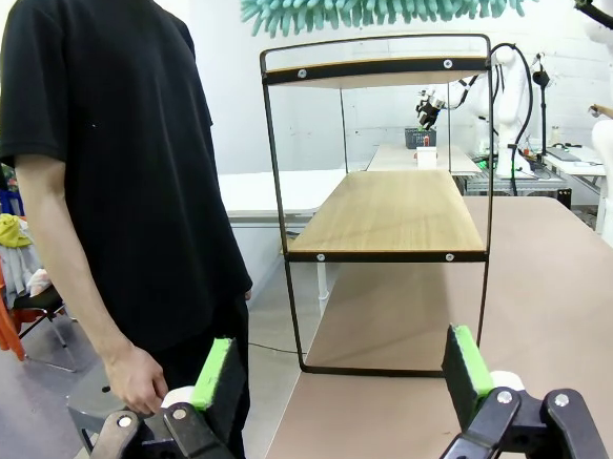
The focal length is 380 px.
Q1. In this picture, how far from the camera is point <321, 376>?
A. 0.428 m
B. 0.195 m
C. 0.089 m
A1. A

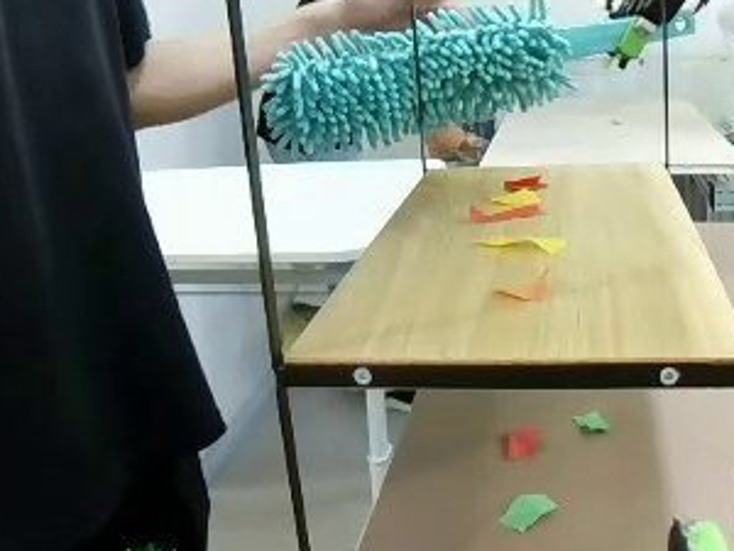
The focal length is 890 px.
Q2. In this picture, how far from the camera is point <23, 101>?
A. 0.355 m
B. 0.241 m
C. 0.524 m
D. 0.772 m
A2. C

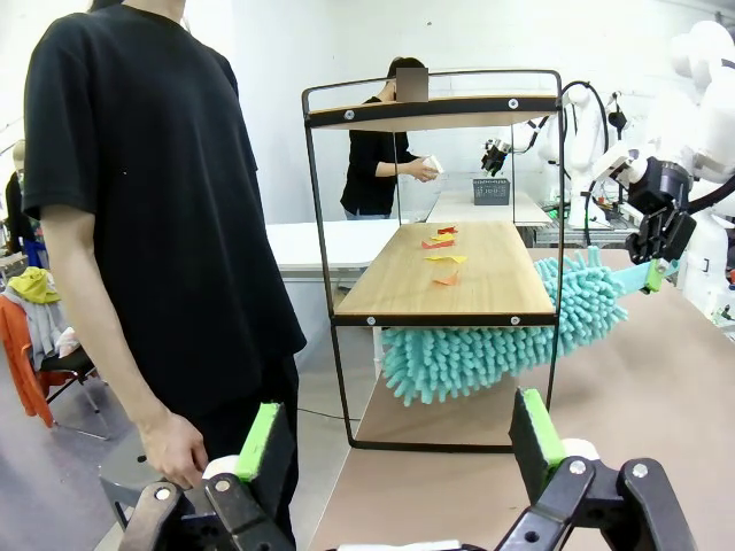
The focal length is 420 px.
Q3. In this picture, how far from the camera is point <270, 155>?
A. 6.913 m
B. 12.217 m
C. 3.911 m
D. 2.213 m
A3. D

